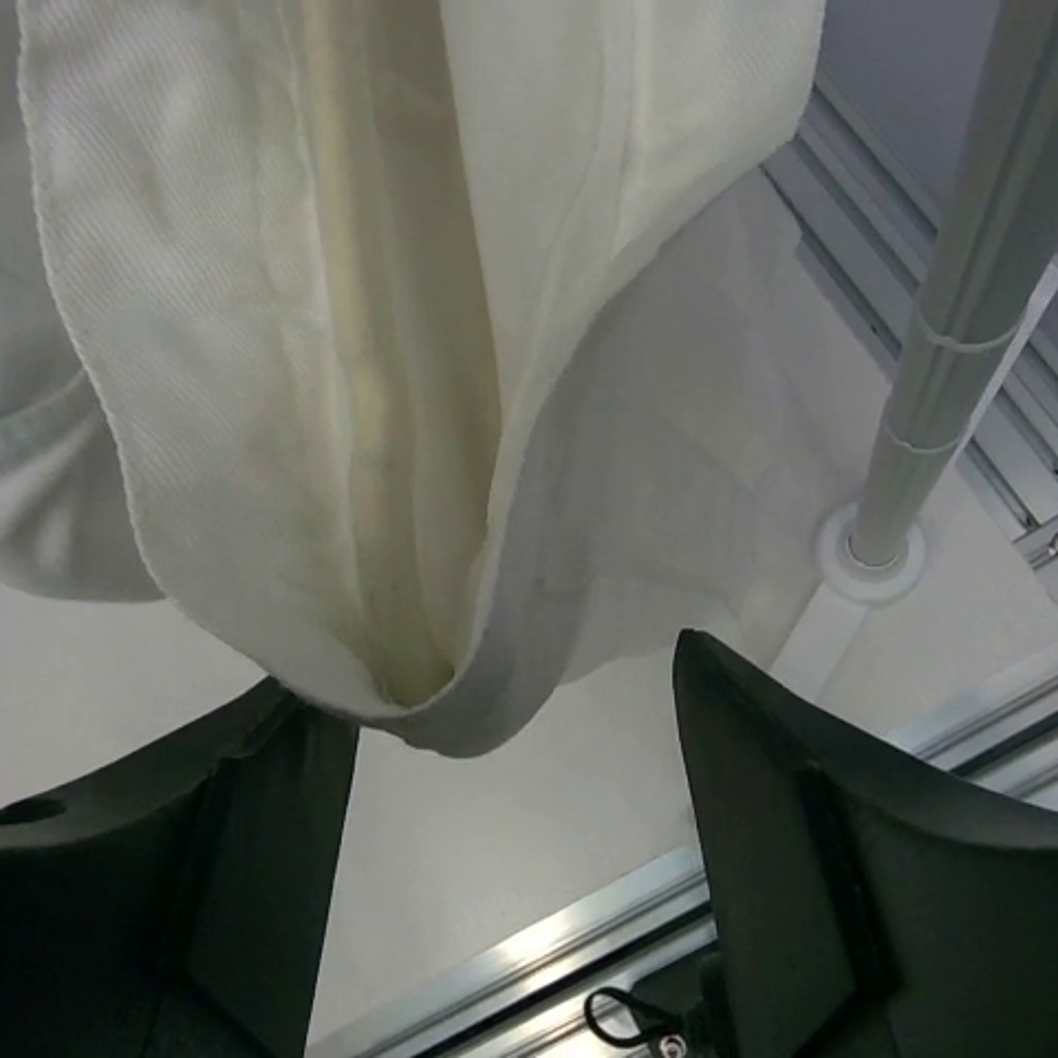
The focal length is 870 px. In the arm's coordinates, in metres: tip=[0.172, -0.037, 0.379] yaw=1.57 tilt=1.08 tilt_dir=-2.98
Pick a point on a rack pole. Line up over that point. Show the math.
Rack pole: at (979, 263)
Going straight down, the gripper lands at: (709, 686)
Error right in the image ≈ 0.081 m
Error up in the image ≈ 0.065 m
Image right, in the arm's axes = (cos(yaw), sin(yaw)) = (cos(1.57), sin(1.57)) = (0.001, 1.000)
Image up, in the arm's axes = (-sin(yaw), cos(yaw)) = (-1.000, 0.001)
Move = error right × image right + error up × image up = 0.081 × (0.001, 1.000) + 0.065 × (-1.000, 0.001) = (-0.065, 0.081) m
Target = tip + move = (0.172, -0.037) + (-0.065, 0.081) = (0.107, 0.044) m
Distance to move = √((-0.065)² + 0.081²) = 0.104 m
Lined up to begin with (within 0.02 m)? 0.104 ≥ 0.02, so no
